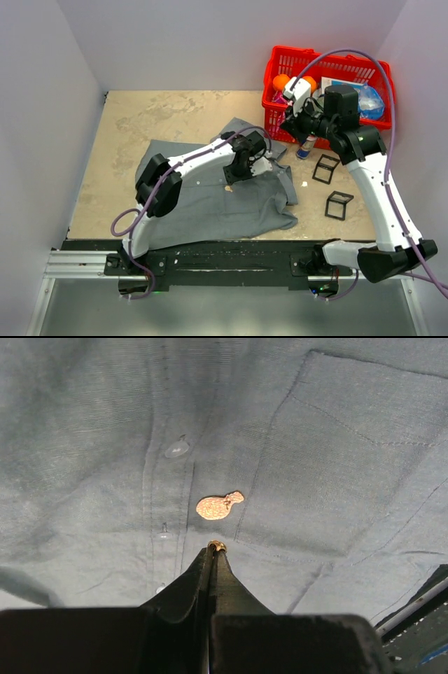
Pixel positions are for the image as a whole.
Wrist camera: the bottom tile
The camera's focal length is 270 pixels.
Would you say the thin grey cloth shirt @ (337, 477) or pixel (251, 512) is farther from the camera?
Pixel (251, 512), I'd say.

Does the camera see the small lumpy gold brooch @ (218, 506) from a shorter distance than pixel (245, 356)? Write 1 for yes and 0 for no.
0

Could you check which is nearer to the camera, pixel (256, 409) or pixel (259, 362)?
The nearer one is pixel (259, 362).

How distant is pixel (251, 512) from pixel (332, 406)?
approx 0.083 m

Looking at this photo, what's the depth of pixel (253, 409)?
Close to 0.126 m.

